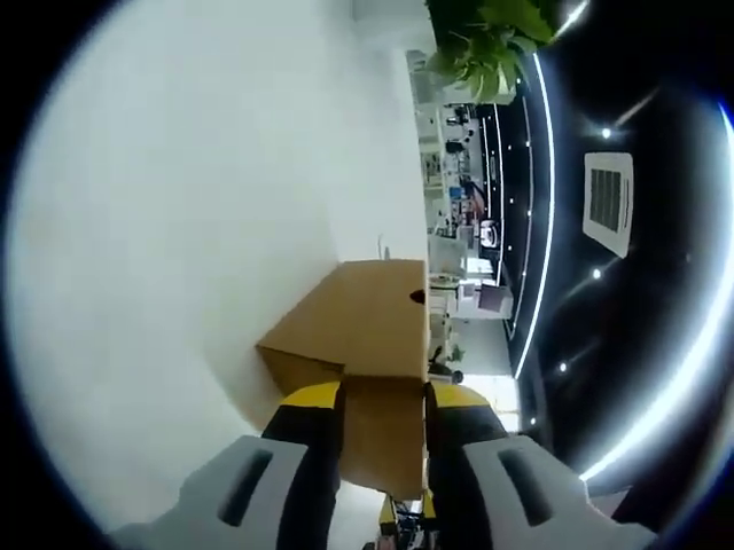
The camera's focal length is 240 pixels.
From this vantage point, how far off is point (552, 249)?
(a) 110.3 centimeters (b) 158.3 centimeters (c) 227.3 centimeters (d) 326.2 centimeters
(d)

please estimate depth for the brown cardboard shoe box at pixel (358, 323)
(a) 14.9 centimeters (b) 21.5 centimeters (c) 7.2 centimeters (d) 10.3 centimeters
(a)

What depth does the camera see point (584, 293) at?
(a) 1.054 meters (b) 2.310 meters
(b)

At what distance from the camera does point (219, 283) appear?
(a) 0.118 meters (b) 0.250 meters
(a)

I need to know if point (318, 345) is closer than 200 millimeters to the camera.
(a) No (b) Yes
(b)

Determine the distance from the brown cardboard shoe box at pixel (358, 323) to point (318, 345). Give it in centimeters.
2.9 centimeters

